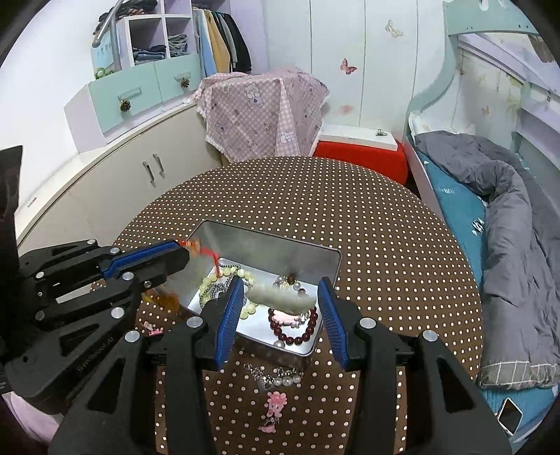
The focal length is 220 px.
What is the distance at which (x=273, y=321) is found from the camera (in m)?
0.198

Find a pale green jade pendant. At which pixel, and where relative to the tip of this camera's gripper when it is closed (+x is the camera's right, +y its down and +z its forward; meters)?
[280,299], offset (-0.001, 0.003, -0.015)

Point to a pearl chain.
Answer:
(277, 376)

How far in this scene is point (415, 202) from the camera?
313mm

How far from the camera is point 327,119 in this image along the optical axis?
1.546 meters

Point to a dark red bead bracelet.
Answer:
(298, 333)

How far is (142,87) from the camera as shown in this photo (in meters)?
0.677

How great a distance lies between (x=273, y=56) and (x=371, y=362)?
1827 mm

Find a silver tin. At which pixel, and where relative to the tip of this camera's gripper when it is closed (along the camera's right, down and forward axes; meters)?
(273, 252), offset (-0.007, -0.013, 0.081)

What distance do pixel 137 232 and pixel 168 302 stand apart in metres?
0.229

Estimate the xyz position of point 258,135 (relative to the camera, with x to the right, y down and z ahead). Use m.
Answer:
(-0.108, -0.479, 1.040)

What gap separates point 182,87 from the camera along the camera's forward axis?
0.906 m

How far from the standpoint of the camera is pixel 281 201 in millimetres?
339

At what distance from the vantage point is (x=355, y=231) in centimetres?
28.0

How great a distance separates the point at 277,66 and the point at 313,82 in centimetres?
41.4

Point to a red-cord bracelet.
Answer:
[210, 254]

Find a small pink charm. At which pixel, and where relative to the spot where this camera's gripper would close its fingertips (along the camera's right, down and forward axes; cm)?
[151,327], offset (-14.5, 7.5, 6.3)

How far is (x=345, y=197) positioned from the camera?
337 mm

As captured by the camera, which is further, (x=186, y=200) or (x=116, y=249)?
(x=186, y=200)

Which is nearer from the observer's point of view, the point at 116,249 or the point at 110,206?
the point at 116,249

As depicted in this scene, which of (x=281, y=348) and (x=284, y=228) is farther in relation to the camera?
(x=284, y=228)

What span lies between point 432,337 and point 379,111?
5.758 ft

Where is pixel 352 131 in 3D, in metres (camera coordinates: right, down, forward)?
(0.538, -0.715, 1.421)
